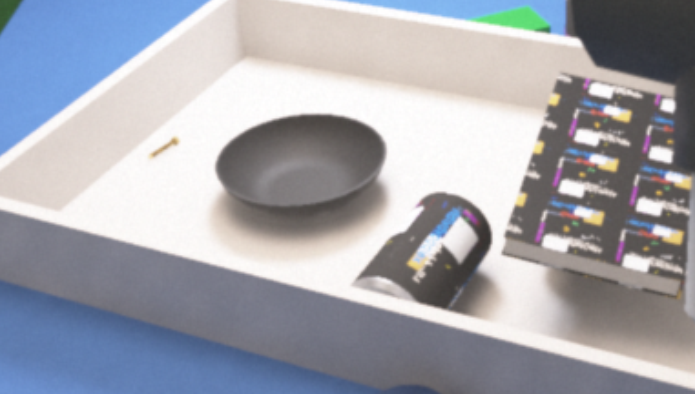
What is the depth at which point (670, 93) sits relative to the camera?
3.514 feet

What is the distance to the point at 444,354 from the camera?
81.2cm

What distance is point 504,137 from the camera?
1113 mm

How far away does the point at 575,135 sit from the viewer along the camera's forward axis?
3.016 feet

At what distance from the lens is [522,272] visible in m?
0.95

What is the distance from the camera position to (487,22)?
1232 millimetres

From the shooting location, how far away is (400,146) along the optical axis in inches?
43.97

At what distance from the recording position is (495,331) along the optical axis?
785 millimetres

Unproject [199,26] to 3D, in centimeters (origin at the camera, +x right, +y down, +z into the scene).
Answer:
(-14.0, -16.3, 120.8)

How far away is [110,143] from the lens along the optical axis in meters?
1.12
